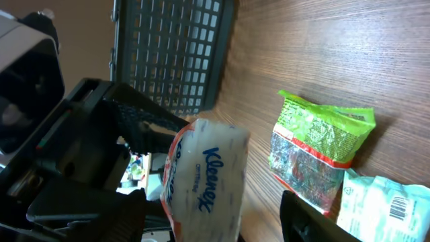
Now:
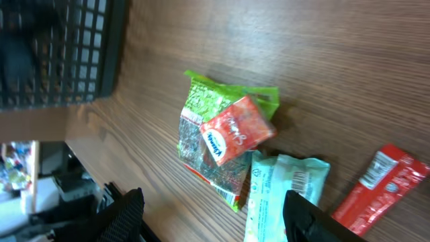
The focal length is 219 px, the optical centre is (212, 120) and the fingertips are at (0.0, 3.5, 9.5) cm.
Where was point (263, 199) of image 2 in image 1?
[354, 218]
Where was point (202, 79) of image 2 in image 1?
[295, 98]
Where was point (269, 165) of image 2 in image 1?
[363, 184]
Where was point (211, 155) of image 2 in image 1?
[300, 169]
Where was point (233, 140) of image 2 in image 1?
[323, 157]
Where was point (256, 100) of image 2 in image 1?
[349, 120]
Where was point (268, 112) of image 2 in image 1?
[362, 132]
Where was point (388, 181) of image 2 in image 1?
out of view
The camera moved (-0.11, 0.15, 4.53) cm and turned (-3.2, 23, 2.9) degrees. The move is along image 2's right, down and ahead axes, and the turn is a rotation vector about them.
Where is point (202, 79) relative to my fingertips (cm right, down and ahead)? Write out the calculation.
In image 1: (295, 98)
Lens distortion: small
Without the rotation = (295, 98) rotated by (3.2, -23, -2.9) degrees = (202, 85)
Parallax in y = 85 - 79 = 6 px, too small to triangulate
Depth by eye ≈ 30.6 cm
Right of the camera = (x - centre x) · depth / focal length = (202 - 212) · 30.6 / 219 = -1.4 cm
Down from the camera = (y - centre y) · depth / focal length = (79 - 120) · 30.6 / 219 = -5.7 cm
Offset = (right, down, depth) - fingertips = (-1.4, -5.7, 30.6) - (0.0, 3.5, 9.5) = (-1.4, -9.2, 21.1) cm
Would the fingertips close on that exact spot? no
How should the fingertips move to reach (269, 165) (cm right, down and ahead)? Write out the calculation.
In image 1: (363, 184)
Lens distortion: small, but there's too little parallax to triangulate reliably
Depth by eye ≈ 24.4 cm
Right of the camera = (x - centre x) · depth / focal length = (269 - 212) · 24.4 / 219 = 6.4 cm
Down from the camera = (y - centre y) · depth / focal length = (165 - 120) · 24.4 / 219 = 5.0 cm
Offset = (right, down, depth) - fingertips = (6.4, 5.0, 24.4) - (0.0, 3.5, 9.5) = (6.4, 1.5, 14.9) cm
Would the fingertips close on that exact spot? no
